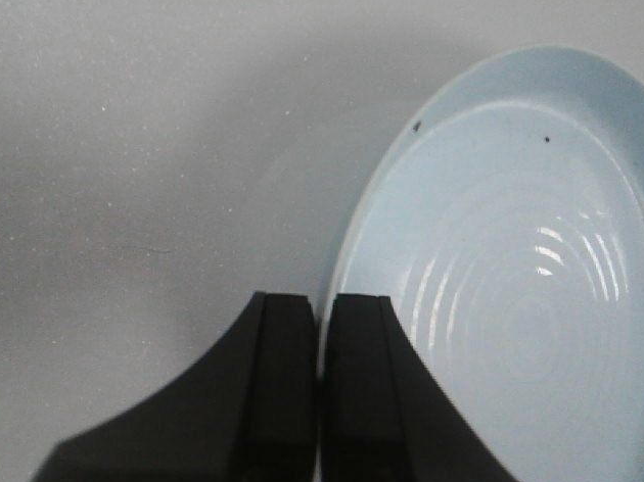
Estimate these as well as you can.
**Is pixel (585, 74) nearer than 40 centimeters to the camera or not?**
Yep

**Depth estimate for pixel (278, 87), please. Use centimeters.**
It's roughly 17.0 centimeters from the lens.

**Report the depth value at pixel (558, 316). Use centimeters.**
Close to 17.5 centimeters.

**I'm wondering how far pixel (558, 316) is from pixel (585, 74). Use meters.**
approx 0.081 meters

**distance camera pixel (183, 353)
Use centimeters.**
It's roughly 16.7 centimeters from the lens.

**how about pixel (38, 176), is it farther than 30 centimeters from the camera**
Nope

